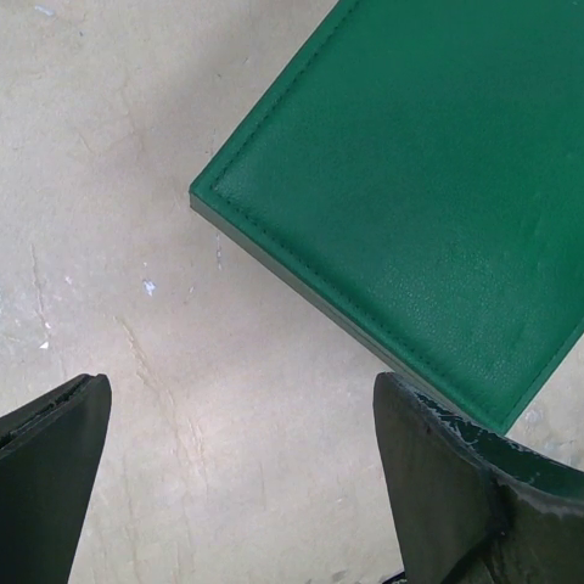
> how far do the fingers have to go forward to get to the green leather-textured box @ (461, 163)
(Unit: cm)
9.8 centimetres
> Does reaching the green leather-textured box mean moving the hand left or right?
Right
